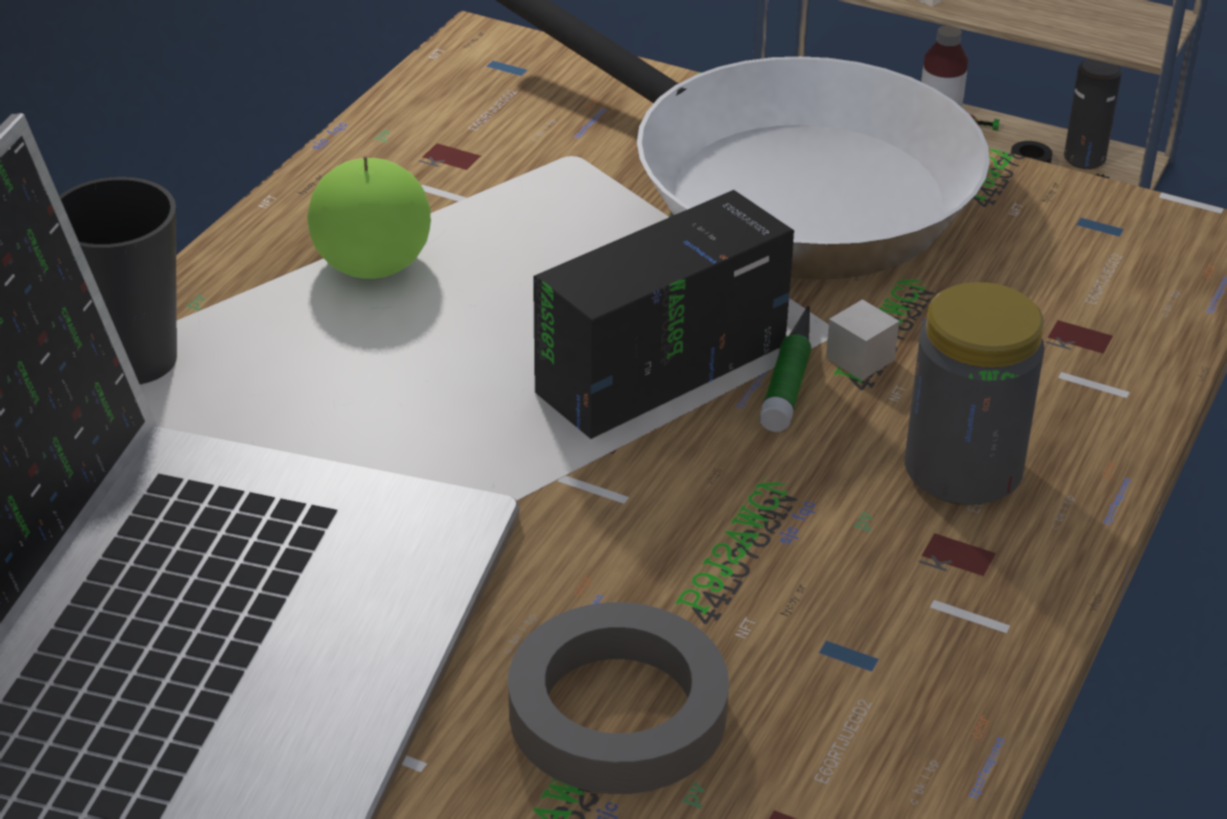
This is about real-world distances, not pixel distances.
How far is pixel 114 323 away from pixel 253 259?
0.164m

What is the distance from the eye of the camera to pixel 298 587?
3.903 ft

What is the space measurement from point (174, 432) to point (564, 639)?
297mm

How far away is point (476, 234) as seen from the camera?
1480 millimetres

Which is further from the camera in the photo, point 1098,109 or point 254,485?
point 1098,109

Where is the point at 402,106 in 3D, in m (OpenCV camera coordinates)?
(-0.156, -0.223, 1.609)

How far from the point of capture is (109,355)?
1252mm

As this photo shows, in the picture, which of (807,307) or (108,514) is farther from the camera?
(807,307)

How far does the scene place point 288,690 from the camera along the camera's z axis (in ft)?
3.706

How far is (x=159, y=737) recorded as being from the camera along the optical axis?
1102 millimetres

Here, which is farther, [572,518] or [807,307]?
[807,307]

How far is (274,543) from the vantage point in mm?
1217

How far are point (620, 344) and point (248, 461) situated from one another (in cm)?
22.8

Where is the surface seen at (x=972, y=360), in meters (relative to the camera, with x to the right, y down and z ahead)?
(0.198, -0.027, 1.200)

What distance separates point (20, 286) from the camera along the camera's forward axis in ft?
3.853

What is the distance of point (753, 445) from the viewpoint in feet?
4.294

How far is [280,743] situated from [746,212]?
45.4 centimetres

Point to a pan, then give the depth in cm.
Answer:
[799,147], 156.4 cm
